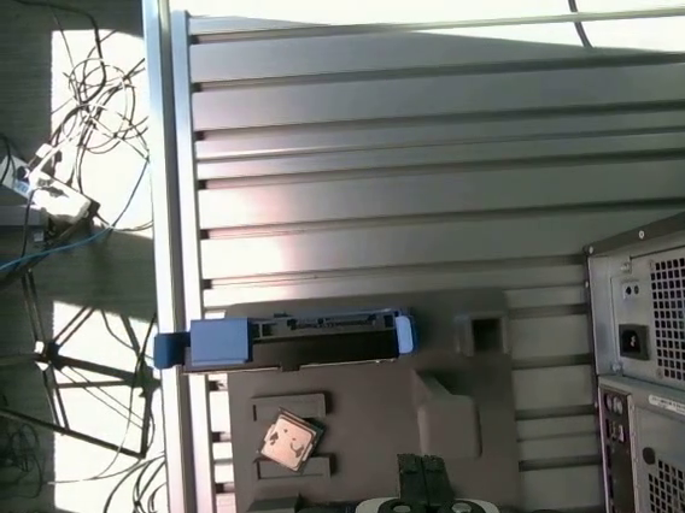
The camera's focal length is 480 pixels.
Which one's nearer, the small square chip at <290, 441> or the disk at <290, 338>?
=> the disk
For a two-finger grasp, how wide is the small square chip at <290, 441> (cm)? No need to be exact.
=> 4 centimetres
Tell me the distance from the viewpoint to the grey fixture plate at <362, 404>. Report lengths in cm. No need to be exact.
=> 36 centimetres
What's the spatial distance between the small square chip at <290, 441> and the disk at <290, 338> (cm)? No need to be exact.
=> 16 centimetres
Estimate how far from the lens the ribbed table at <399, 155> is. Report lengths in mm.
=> 380 millimetres
